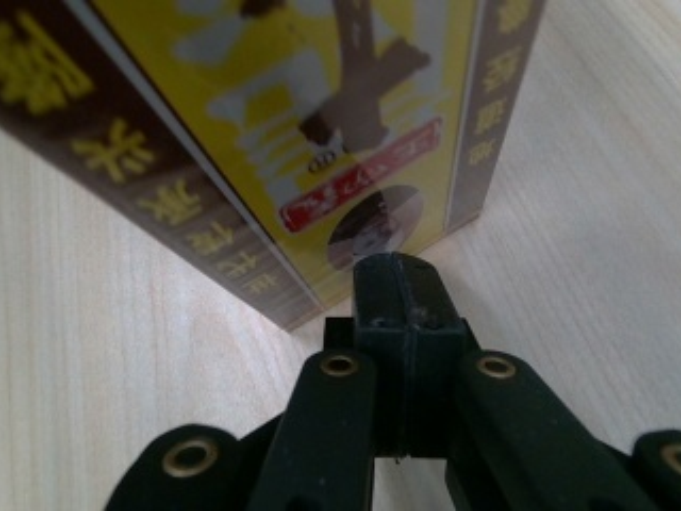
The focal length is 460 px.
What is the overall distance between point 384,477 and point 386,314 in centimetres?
4.0

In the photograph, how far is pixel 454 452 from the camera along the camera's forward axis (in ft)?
0.25

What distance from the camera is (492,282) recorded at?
11.4cm

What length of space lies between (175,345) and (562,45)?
14.0 centimetres

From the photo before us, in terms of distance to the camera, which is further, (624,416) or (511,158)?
(511,158)

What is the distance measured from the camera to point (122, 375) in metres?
0.12

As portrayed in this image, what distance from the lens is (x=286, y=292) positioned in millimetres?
94

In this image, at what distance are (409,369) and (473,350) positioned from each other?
0.035ft

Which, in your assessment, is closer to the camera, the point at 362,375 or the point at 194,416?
the point at 362,375

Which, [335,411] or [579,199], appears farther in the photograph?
[579,199]

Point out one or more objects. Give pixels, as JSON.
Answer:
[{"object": "box", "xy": [288, 137]}]

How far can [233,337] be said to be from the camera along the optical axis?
0.12 m

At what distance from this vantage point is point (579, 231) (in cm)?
11.5

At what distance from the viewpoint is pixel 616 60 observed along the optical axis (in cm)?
13.1

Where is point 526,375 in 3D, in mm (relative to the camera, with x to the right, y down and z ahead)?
(27, 18, 67)

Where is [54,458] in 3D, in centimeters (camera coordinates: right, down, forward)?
(-7.2, 5.1, 11.6)

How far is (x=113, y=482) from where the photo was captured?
11.2 cm
